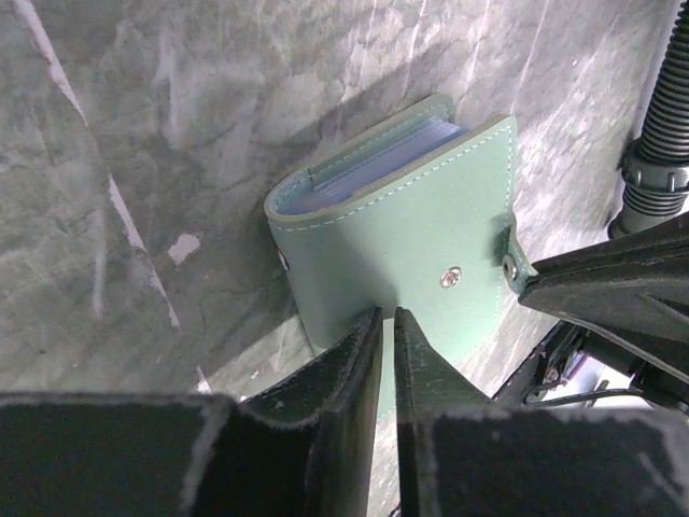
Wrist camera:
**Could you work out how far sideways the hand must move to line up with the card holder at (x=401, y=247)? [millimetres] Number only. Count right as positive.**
5

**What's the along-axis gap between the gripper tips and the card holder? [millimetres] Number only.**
7

